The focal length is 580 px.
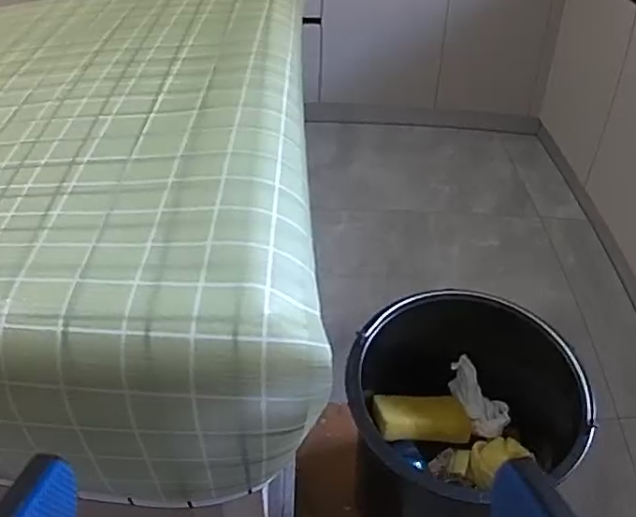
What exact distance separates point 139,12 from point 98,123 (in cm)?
30.4

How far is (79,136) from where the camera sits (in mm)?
430

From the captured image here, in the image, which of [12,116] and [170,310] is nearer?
[170,310]

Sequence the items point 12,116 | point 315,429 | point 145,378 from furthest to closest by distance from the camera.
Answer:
point 315,429, point 12,116, point 145,378

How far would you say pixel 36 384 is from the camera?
291mm

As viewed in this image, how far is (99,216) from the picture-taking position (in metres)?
0.356

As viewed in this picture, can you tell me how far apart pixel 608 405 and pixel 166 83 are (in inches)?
50.21

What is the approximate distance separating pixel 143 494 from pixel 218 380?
14.0cm

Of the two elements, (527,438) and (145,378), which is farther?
(527,438)

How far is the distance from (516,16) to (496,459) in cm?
174.9

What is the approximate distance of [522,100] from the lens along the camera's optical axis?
2.085 m

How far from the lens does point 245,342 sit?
298 millimetres

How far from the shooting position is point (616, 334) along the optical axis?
56.97 inches

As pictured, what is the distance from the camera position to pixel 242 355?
0.971 ft

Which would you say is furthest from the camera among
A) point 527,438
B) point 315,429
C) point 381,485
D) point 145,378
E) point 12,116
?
point 315,429

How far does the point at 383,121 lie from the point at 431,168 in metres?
0.324

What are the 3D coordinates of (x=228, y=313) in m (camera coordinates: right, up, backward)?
(-0.048, -0.030, -0.305)

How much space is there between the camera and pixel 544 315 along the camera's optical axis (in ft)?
4.884

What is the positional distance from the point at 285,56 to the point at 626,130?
1.344 meters

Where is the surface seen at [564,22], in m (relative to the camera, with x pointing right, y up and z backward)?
(0.890, 0.857, -1.806)

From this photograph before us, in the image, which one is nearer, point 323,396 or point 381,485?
point 323,396

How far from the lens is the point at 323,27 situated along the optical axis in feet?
6.225

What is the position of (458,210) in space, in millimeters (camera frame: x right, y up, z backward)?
(454, 157, -1810)
